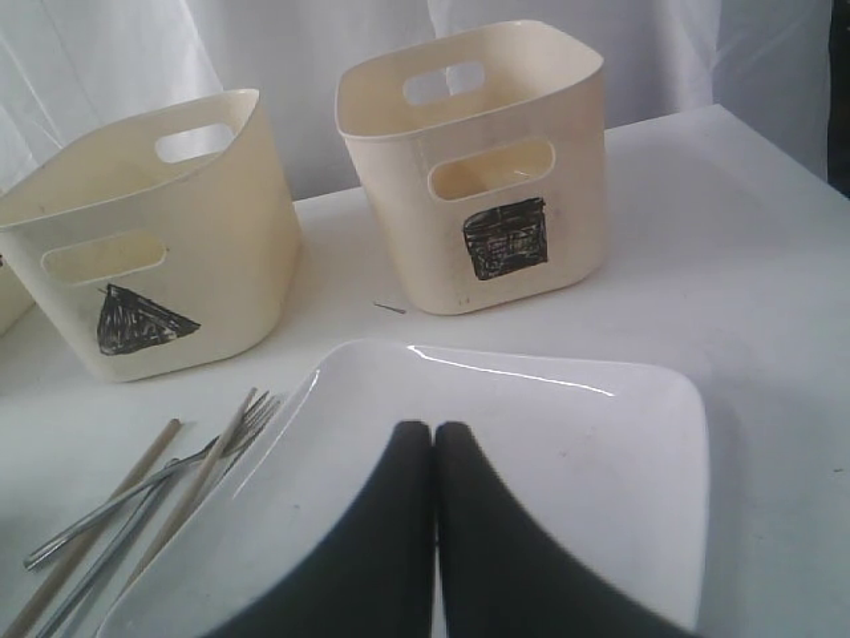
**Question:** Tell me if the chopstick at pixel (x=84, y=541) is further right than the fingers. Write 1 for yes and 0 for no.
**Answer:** 0

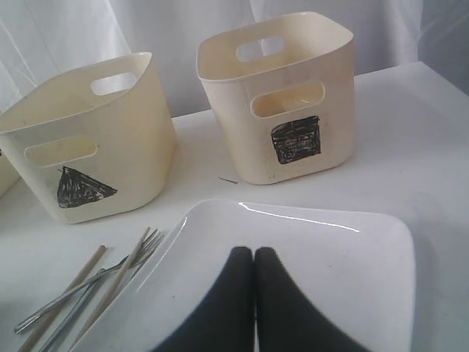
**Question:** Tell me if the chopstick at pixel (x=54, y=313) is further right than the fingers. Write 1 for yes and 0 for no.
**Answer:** 0

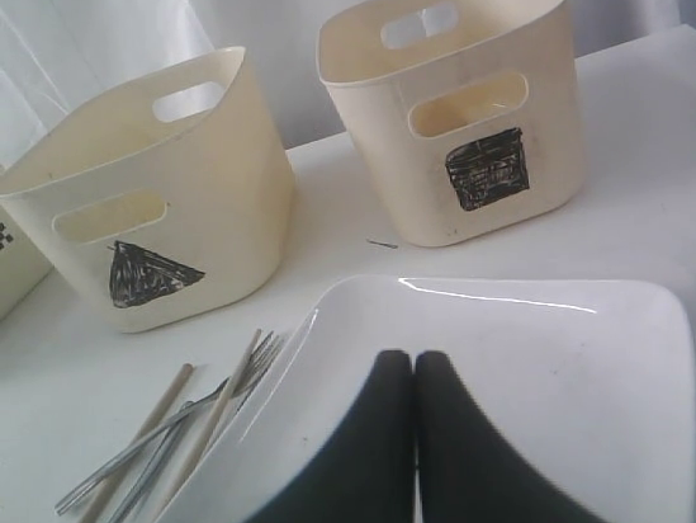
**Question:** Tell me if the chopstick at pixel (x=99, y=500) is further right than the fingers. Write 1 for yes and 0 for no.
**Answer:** 0

